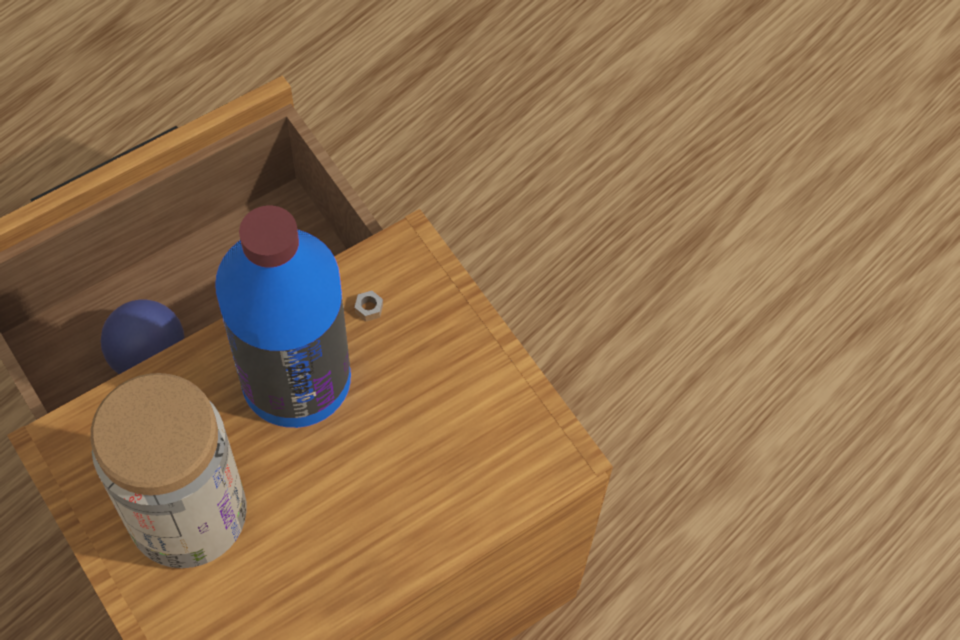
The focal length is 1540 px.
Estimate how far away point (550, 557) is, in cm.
100.8
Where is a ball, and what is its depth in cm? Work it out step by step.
Pixel: (138, 333)
Edge pixels: (102, 349), (171, 311)
Span in pixels = sqrt((171 - 102)**2 + (349 - 311)**2) = 79 px
Real span ~ 5.3 cm
Distance from the camera = focal length * real span / span in pixels = 1540 * 5.3 / 79 = 103.3 cm
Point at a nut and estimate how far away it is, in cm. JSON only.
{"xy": [368, 313], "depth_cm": 96.9}
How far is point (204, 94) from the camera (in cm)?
135.0
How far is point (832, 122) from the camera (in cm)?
135.4
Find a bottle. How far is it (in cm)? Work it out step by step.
Pixel: (284, 320)
Edge pixels: (224, 324), (343, 308)
Span in pixels = sqrt((343 - 224)**2 + (324 - 308)**2) = 120 px
Real span ~ 6.6 cm
Distance from the camera = focal length * real span / span in pixels = 1540 * 6.6 / 120 = 84.7 cm
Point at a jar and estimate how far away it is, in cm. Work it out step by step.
Pixel: (169, 469)
Edge pixels: (109, 494), (229, 446)
Span in pixels = sqrt((229 - 109)**2 + (494 - 446)**2) = 129 px
Real span ~ 6.7 cm
Distance from the camera = focal length * real span / span in pixels = 1540 * 6.7 / 129 = 80.0 cm
